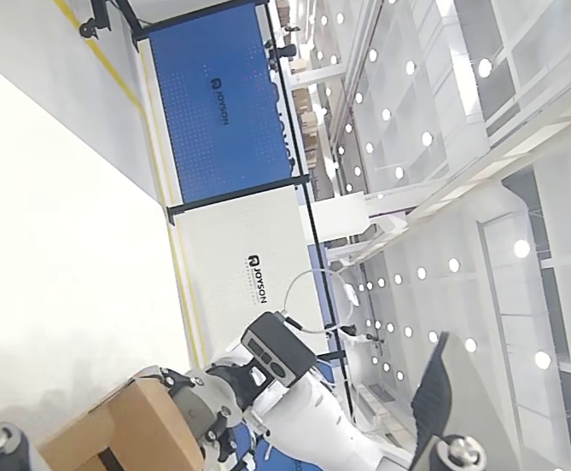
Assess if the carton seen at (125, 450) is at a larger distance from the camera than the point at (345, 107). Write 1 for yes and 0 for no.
0
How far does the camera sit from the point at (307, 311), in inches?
121.9 inches
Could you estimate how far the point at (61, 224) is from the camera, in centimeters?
41.7 centimeters
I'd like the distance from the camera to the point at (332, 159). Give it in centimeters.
702.0 centimeters
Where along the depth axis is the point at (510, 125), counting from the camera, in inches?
190.6 inches
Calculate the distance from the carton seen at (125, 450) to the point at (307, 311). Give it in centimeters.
290.6 centimeters
